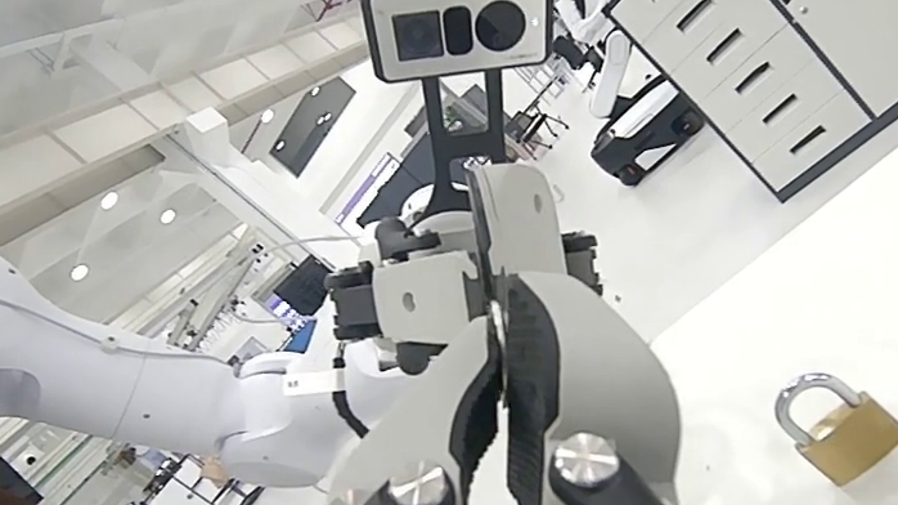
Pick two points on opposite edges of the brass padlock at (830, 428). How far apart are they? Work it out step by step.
Physical span: about 4.2 cm
Edges: (805, 458), (862, 393)
Apparent span = sqrt((862 - 805)^2 + (458 - 393)^2) = 86 px
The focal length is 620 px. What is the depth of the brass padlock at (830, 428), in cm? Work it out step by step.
Depth = focal length * physical span / apparent span = 620 * 4.2 / 86 = 30.3 cm
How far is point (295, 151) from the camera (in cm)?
553.4
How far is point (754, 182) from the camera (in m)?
2.32
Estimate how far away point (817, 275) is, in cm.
45.0
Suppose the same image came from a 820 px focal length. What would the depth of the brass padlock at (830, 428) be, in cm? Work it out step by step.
Depth = focal length * physical span / apparent span = 820 * 4.2 / 86 = 40.0 cm
